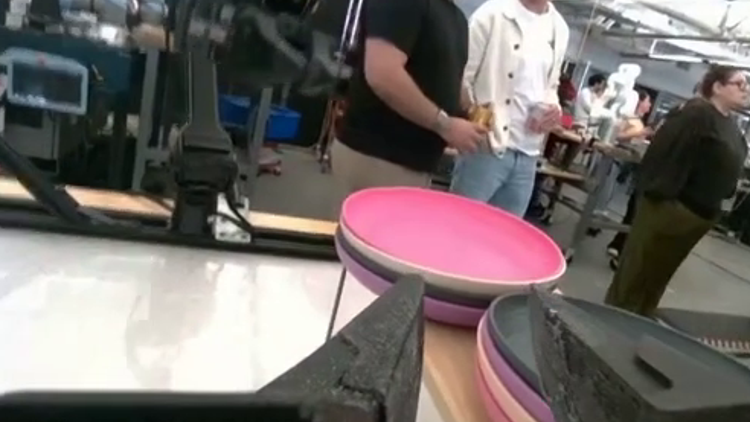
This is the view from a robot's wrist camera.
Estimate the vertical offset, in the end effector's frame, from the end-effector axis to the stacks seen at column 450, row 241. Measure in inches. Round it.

Down by 5 in.

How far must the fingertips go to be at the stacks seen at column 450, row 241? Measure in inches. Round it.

14 in.

